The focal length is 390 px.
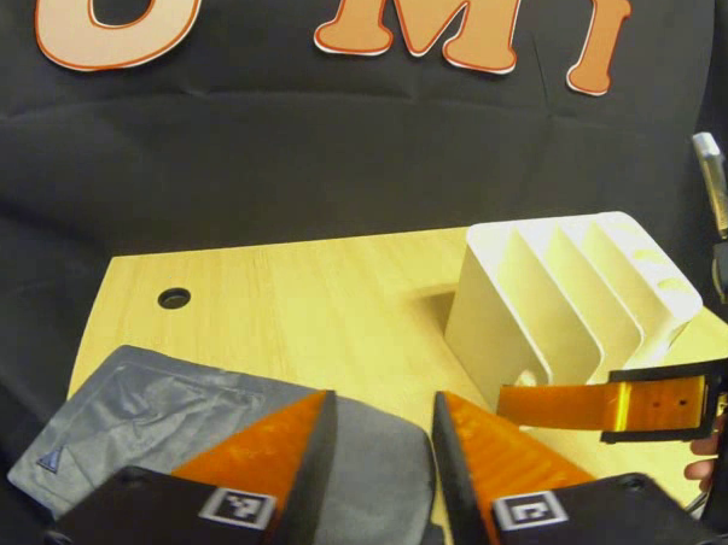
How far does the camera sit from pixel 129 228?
0.613 meters

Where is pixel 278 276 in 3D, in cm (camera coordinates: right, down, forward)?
(-14.9, 1.0, 66.2)

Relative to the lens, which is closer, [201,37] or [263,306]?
[201,37]

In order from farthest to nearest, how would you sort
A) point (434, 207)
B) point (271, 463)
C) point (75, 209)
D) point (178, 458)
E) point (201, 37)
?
point (434, 207), point (75, 209), point (201, 37), point (178, 458), point (271, 463)

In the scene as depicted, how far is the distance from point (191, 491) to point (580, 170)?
98.4 cm

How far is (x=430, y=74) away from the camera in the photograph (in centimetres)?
56.5

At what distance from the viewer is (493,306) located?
436mm

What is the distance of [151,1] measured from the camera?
1.144ft

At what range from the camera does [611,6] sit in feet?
1.652

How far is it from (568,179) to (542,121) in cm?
20.4

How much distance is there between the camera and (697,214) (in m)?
1.056

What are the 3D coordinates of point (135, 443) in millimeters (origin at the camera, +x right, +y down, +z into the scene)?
(-247, 216, 329)

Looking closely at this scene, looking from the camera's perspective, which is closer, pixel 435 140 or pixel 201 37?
pixel 201 37

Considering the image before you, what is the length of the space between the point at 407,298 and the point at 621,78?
762 mm

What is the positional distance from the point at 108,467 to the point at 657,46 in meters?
1.371

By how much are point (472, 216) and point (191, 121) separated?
613 millimetres

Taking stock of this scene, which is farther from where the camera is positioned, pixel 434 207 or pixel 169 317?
pixel 434 207

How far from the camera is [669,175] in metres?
0.943

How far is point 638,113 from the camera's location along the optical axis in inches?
28.81

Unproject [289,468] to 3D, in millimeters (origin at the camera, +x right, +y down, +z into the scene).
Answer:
(-21, 62, 94)

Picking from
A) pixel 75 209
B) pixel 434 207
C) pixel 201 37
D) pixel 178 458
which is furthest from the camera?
pixel 434 207

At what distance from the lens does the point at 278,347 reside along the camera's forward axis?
533 millimetres

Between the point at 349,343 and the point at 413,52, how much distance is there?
53.0 cm
